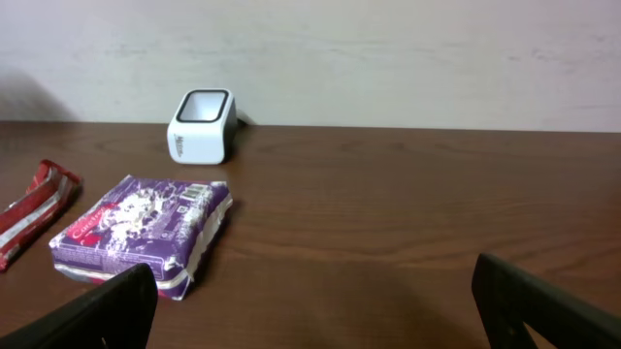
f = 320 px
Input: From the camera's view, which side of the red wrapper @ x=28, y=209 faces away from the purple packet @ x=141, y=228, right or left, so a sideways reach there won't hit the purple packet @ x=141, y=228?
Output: left
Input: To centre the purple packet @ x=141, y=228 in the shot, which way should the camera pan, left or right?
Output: left
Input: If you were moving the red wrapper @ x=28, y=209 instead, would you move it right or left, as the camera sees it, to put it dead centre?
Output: right
